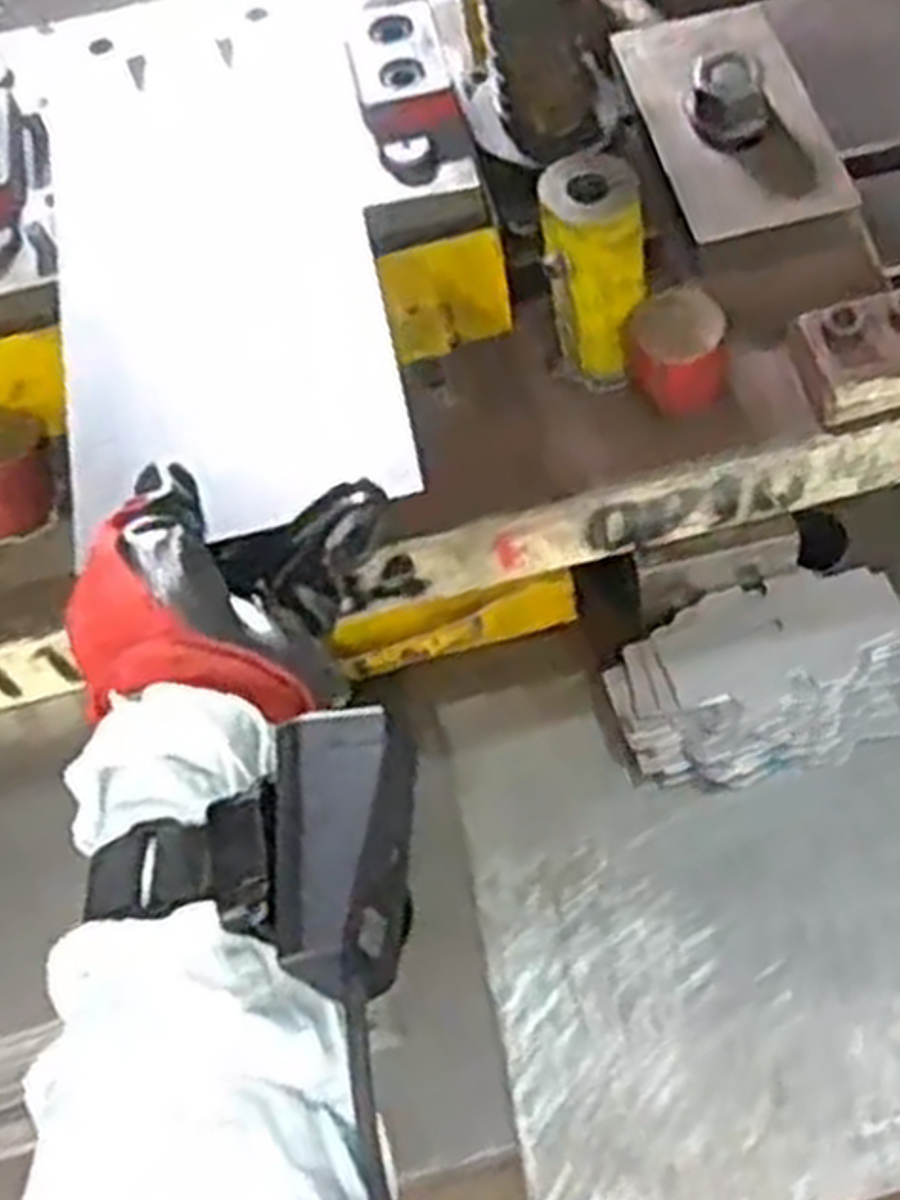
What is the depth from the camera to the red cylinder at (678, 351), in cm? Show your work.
Edge pixels: (678, 283), (678, 418)
Physical size across the view ≈ 5.7 cm
Apparent size = 418 − 283 = 135 px
Focal length ≈ 1420 px
Distance from the camera = focal length × physical size / apparent size = 1420 × 5.7 / 135 = 60.0 cm
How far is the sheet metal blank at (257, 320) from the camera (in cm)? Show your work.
Edge pixels: (164, 21), (230, 538)
Physical size across the view ≈ 20.5 cm
Apparent size = √((230 − 164)² + (538 − 21)²) = 521 px
Distance from the camera = focal length × physical size / apparent size = 1420 × 20.5 / 521 = 55.9 cm
